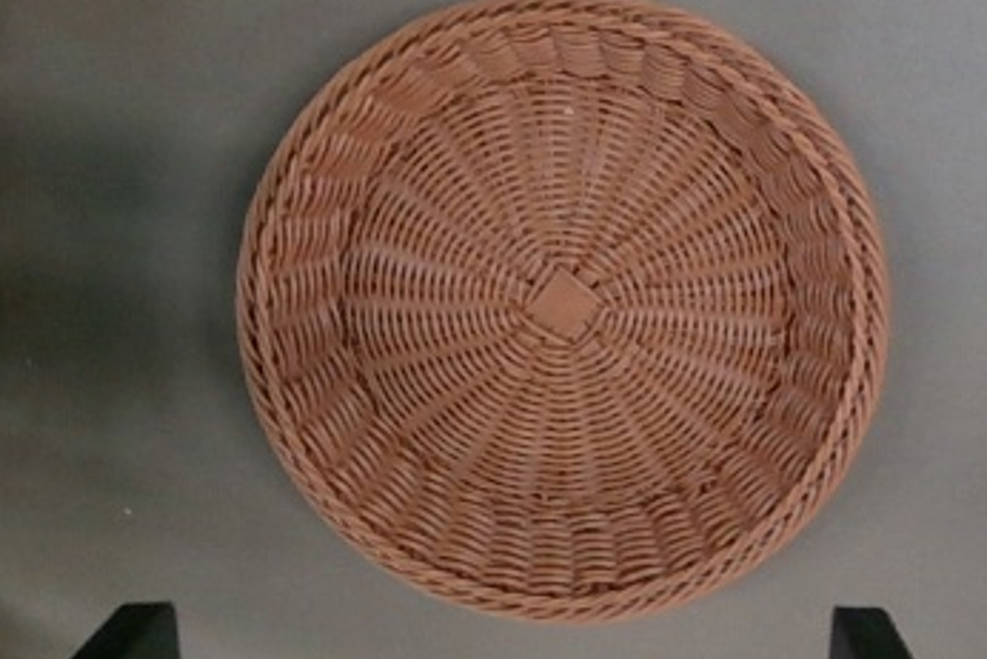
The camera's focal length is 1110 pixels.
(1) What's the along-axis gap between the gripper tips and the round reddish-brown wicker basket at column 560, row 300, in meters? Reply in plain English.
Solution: The gripper's remaining advance to be level with the round reddish-brown wicker basket at column 560, row 300 is 0.373 meters.
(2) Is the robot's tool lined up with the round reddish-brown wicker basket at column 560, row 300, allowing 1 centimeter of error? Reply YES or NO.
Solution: NO
